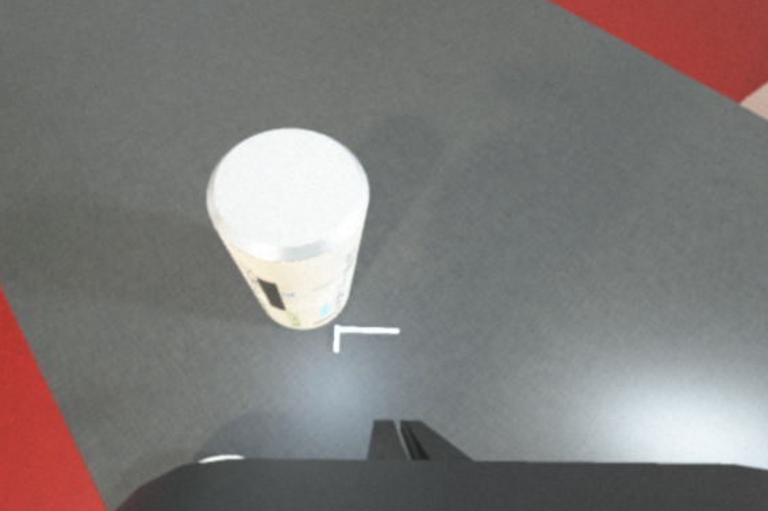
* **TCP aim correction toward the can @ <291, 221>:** left by 39 mm and up by 75 mm
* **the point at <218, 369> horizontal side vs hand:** left
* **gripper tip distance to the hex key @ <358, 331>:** 106 mm
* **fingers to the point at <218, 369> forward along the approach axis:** 95 mm
